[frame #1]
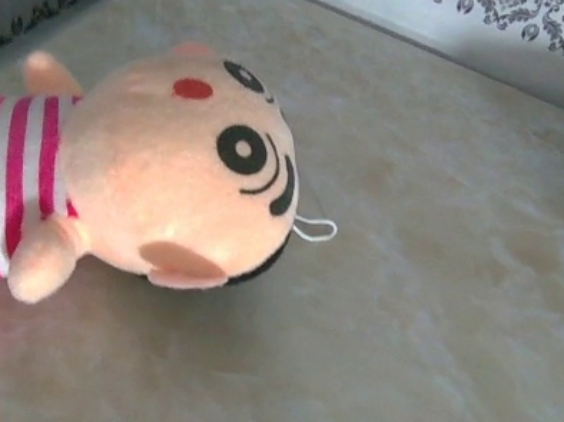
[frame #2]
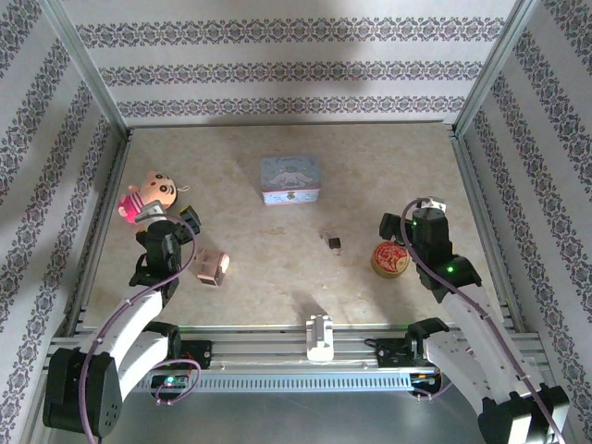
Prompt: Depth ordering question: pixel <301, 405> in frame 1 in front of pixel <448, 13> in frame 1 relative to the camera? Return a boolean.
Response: True

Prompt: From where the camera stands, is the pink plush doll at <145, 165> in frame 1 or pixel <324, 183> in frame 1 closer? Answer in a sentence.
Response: Of the pink plush doll at <145, 165> in frame 1 and pixel <324, 183> in frame 1, nearest the camera position is the pink plush doll at <145, 165> in frame 1.

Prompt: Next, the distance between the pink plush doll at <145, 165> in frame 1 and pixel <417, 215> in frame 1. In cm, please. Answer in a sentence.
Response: The distance from the pink plush doll at <145, 165> in frame 1 to pixel <417, 215> in frame 1 is 19.5 centimeters.

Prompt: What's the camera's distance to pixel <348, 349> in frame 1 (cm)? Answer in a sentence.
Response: The estimated depth of pixel <348, 349> in frame 1 from the camera is 27.2 centimeters.

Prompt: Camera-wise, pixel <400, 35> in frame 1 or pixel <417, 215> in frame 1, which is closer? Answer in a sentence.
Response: Weighing pixel <400, 35> in frame 1 against pixel <417, 215> in frame 1 for camera distance, the nearer is pixel <417, 215> in frame 1.

